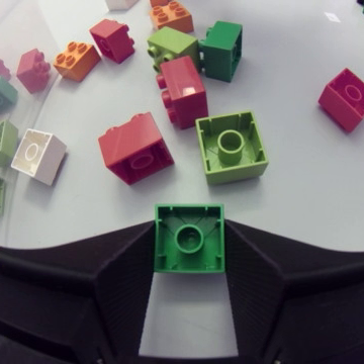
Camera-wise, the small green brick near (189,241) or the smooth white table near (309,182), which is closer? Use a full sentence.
Between the small green brick near (189,241) and the smooth white table near (309,182), the one that comes first in depth is the small green brick.
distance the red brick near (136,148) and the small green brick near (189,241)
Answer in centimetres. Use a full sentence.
From the red brick near (136,148) to the small green brick near (189,241) it is 5.1 centimetres.
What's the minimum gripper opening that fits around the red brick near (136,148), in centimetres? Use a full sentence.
A grasp on the red brick near (136,148) requires a jaw opening of about 3.1 centimetres.
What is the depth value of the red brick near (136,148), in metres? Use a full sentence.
The distance between the lens and the red brick near (136,148) is 0.108 metres.
